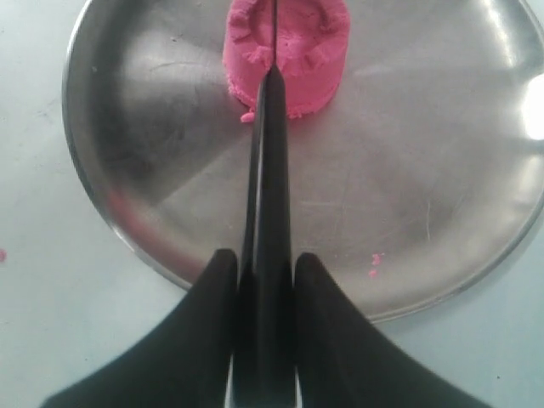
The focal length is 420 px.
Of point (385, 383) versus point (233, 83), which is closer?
point (385, 383)

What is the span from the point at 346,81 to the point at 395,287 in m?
0.11

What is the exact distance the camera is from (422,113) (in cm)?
22.5

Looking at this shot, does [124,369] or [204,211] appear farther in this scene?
[204,211]

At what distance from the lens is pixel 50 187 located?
8.64 inches

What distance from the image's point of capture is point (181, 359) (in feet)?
0.22

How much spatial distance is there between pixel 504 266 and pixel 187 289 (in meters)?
0.15

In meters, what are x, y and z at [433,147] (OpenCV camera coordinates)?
(0.084, -0.020, 0.218)

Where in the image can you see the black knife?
[272, 195]

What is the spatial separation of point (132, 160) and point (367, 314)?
137 mm

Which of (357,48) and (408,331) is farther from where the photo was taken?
(357,48)

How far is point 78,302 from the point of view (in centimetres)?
20.0

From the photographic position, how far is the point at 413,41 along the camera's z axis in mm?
240

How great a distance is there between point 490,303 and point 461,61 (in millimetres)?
130

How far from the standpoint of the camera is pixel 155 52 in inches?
9.34

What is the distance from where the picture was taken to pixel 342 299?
92mm

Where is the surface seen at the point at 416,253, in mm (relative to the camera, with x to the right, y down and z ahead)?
(68, 31, 197)

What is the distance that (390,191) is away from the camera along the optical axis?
0.688ft
